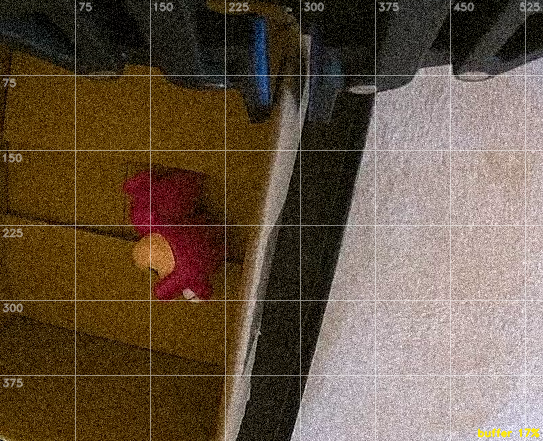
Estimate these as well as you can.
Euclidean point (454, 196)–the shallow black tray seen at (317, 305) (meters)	0.087
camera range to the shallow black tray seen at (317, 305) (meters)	0.251
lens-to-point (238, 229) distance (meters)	0.238
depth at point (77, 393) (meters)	0.221
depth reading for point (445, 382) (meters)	0.277
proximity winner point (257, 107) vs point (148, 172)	point (257, 107)
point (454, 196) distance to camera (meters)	0.239
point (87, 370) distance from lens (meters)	0.236
